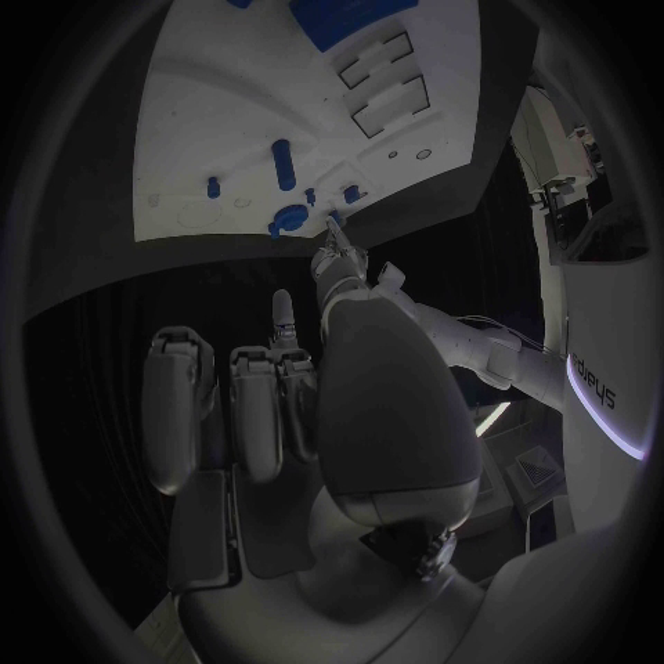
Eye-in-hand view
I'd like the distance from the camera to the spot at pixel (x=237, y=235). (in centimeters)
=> Around 31.2 cm
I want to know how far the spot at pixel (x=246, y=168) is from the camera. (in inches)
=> Around 6.0 in
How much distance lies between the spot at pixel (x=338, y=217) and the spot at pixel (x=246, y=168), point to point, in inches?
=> Around 9.4 in
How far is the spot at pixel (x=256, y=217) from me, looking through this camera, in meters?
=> Around 0.274 m
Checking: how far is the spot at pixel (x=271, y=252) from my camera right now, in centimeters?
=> Around 48.5 cm
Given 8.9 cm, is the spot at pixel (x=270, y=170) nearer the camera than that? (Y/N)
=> N
